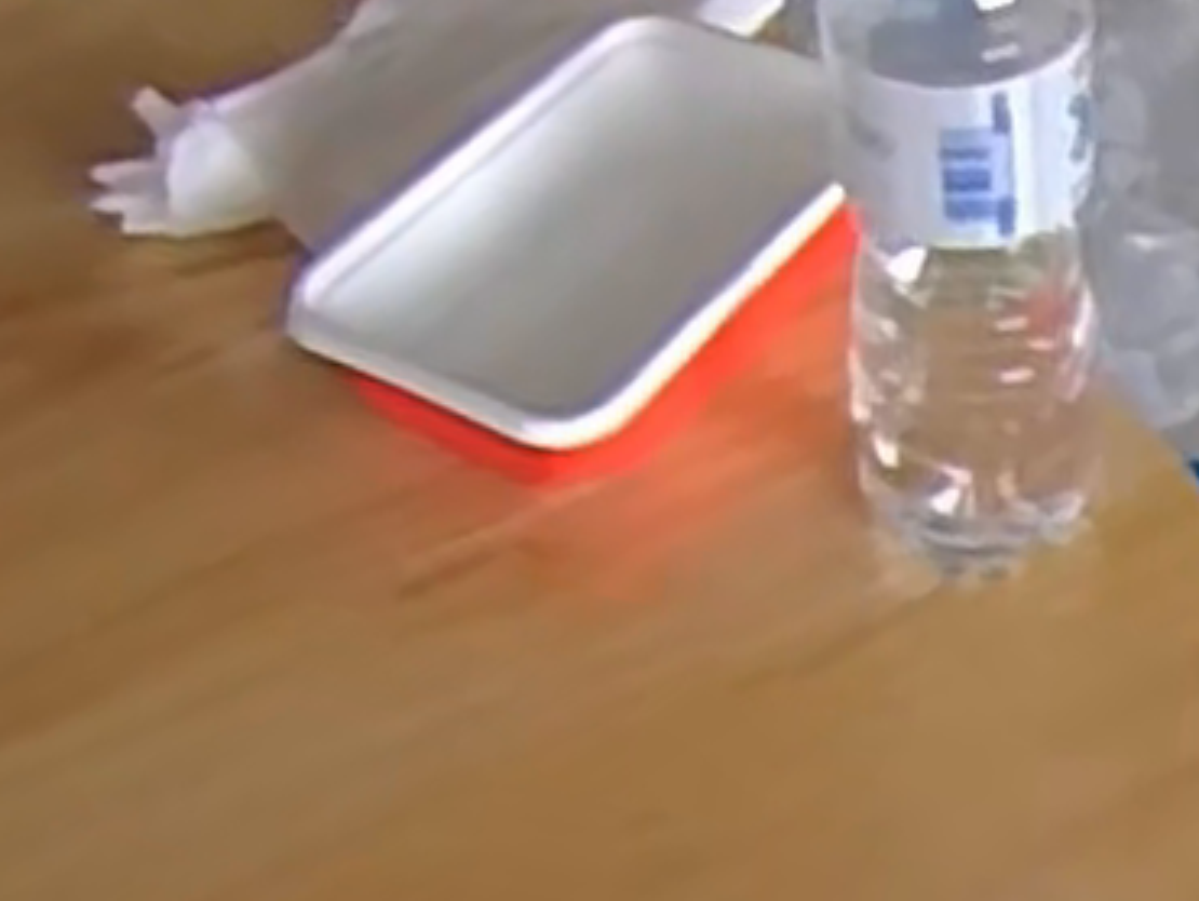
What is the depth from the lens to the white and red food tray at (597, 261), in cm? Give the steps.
Edges: (402, 394), (817, 62)
True size across the view: about 15.8 cm
Size in pixels = sqrt((817 - 402)^2 + (394 - 62)^2) = 531 px
Focal length: about 2470 px
Distance = focal length * true size / size in pixels = 2470 * 15.8 / 531 = 73.5 cm
